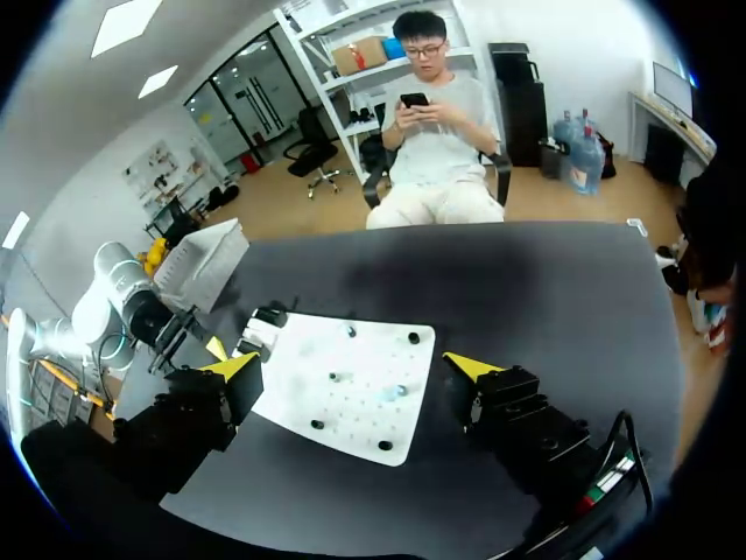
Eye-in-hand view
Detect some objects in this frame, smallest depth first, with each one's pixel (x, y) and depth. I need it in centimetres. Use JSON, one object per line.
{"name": "white board", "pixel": [353, 387], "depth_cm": 25.3}
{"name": "white plastic basket", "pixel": [177, 278], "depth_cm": 64.2}
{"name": "black office chair", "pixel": [502, 163], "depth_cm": 74.9}
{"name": "white metal shelf", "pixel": [352, 130], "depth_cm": 165.3}
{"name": "black office chair", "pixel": [319, 148], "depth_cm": 213.5}
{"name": "black office chair", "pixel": [183, 224], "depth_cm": 262.6}

